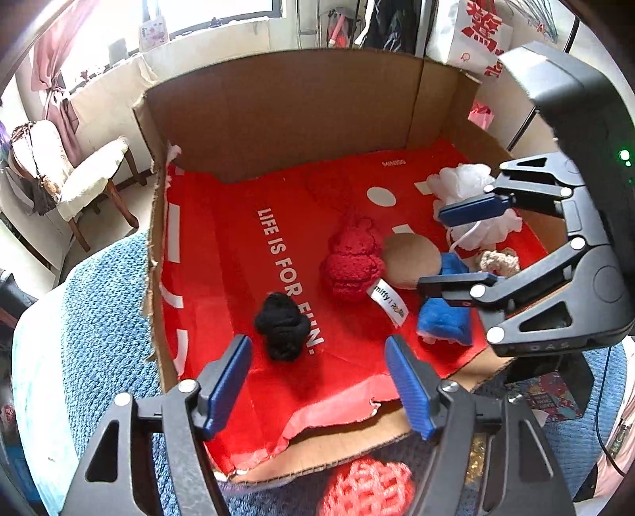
i need the depth for the cardboard box located at <286, 119>
Report lengths in inches.
=> 7.5 in
Nearer to camera: the point at <304, 154>, or the point at <445, 357>?
=> The point at <445, 357>
Find the distance between the black yarn ball located at <283, 332> and the camera. Report lengths in inches.
=> 5.4 in
Looking from the camera, how much further away is the point at <402, 231> than the point at <388, 274> (inches)?
=> 1.6 in
Need the closer of the point at <232, 376> and the point at <293, 322> to the camera.
=> The point at <232, 376>
i need the depth for the point at <180, 101>
Report lengths in inches.
=> 5.2 in
